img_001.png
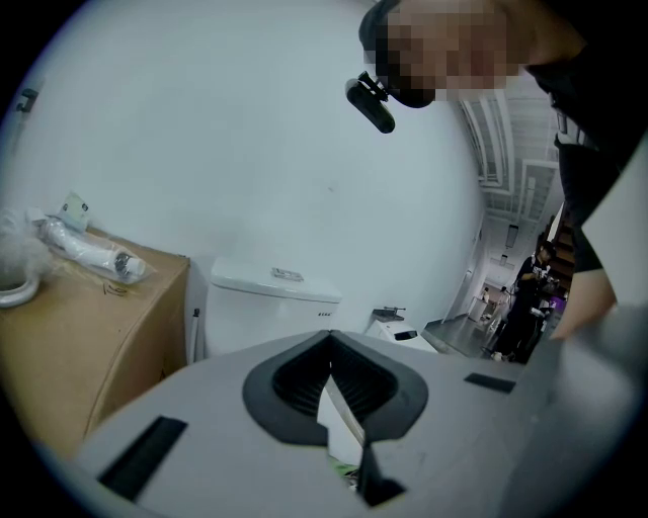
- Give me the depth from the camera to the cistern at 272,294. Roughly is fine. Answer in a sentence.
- From where the picture was taken, the cistern at 272,294 is about 339 mm away.
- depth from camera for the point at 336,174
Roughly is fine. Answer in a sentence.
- The camera depth at the point at 336,174 is 552 mm.
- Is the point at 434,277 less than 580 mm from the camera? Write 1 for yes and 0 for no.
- 0
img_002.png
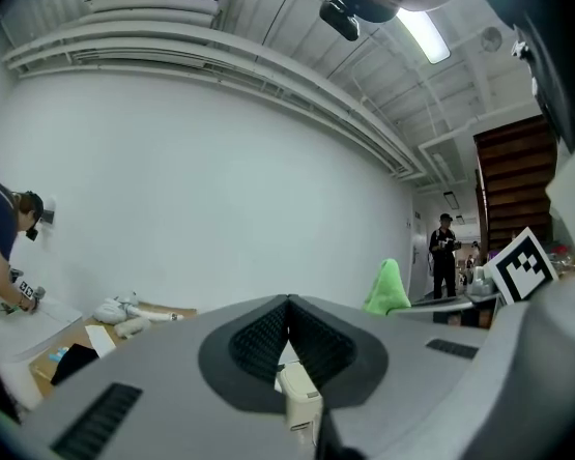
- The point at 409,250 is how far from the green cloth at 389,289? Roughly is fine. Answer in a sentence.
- In the real scene, the green cloth at 389,289 and the point at 409,250 are separated by 3007 mm, point to point.
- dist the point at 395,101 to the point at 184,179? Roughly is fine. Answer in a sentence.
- A straight line from the point at 395,101 to the point at 184,179 would be 2411 mm long.
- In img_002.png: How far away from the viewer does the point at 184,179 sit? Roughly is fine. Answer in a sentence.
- The point at 184,179 is at a depth of 993 mm.
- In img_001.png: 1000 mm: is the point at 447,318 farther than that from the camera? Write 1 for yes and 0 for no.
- 1
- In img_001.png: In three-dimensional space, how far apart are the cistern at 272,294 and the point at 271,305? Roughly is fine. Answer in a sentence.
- Going straight from the cistern at 272,294 to the point at 271,305 covers 28 mm.
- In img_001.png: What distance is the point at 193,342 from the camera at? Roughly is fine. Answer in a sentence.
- Seen from the camera, the point at 193,342 lies at a depth of 416 mm.
